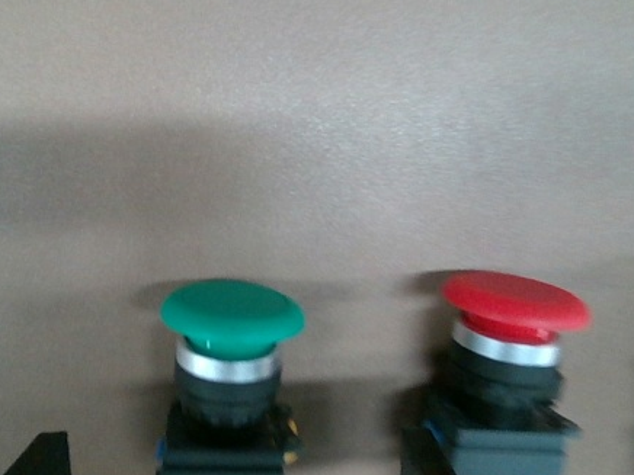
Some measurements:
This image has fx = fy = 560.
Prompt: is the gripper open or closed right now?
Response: Looks open

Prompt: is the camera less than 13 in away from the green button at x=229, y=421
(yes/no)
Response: yes

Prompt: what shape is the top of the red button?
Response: It's a round, flattened mushroom-style cap.

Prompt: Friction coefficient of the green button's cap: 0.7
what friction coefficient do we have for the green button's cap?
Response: The green button's cap has a friction coefficient of 0.7.

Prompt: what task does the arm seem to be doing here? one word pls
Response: Pressing

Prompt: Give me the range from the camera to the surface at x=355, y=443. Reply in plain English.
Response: Estimated at 7.2 in.

